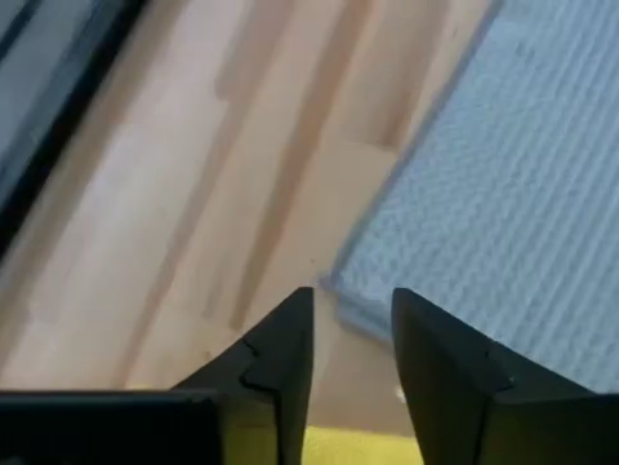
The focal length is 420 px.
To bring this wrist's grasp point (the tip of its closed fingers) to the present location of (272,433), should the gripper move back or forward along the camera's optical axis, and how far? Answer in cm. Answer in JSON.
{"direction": "back", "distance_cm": 5.4}

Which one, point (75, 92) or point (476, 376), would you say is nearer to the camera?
point (476, 376)

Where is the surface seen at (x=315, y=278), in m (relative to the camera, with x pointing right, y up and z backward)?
(0.003, -0.020, -0.186)

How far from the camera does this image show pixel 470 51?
205 millimetres

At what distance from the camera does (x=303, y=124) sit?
0.209m

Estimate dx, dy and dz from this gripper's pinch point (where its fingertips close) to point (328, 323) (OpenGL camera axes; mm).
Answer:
(-5, -19, -70)

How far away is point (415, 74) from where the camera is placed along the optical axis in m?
0.206

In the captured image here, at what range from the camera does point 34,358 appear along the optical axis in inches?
7.81

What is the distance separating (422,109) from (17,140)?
0.213 meters

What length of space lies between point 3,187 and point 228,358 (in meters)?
0.214

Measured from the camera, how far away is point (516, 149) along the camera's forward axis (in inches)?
7.34

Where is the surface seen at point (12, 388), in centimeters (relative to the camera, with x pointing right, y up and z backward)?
(-13.8, -7.2, -19.6)

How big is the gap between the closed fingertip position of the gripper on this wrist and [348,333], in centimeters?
7.2

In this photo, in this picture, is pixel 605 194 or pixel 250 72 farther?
pixel 250 72

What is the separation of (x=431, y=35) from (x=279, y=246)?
13.2cm

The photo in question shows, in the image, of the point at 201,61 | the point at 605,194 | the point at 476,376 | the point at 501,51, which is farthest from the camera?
the point at 201,61

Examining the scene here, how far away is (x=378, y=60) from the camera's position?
212 millimetres

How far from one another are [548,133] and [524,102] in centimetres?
1.9

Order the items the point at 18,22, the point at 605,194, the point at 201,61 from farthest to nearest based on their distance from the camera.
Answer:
the point at 18,22
the point at 201,61
the point at 605,194

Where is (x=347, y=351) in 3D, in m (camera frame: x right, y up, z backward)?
(0.016, -0.050, -0.174)

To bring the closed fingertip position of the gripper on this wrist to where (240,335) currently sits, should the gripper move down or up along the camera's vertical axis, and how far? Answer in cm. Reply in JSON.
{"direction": "down", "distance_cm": 2.5}

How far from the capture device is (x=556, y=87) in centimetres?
19.1

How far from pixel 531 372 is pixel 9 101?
0.963 ft

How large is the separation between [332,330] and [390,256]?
0.133 ft

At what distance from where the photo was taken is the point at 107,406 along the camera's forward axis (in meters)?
0.035

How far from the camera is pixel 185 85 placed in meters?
0.229

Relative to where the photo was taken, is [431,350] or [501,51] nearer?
[431,350]
